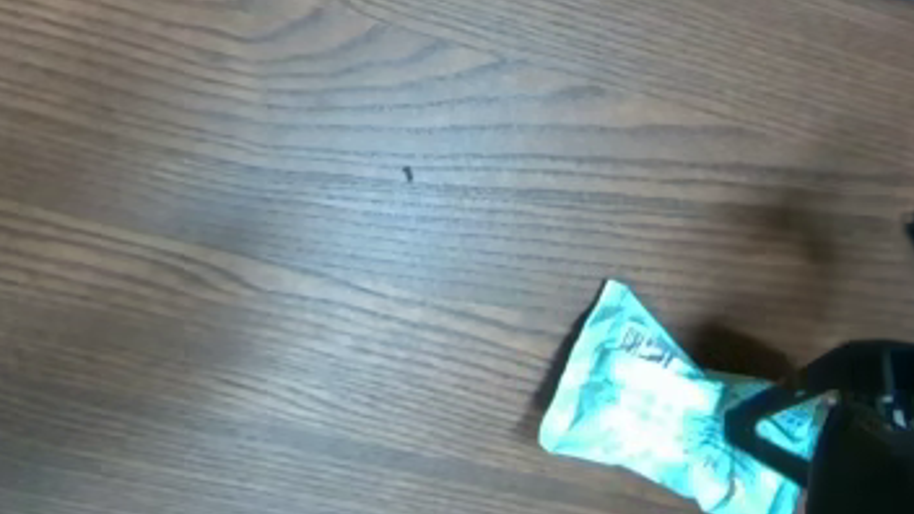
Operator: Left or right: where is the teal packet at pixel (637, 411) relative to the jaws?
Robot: right
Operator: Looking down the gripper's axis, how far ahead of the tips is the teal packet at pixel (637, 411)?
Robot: about 23.0 cm
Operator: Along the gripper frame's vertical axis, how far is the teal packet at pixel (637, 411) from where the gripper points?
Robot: 20.9 cm down
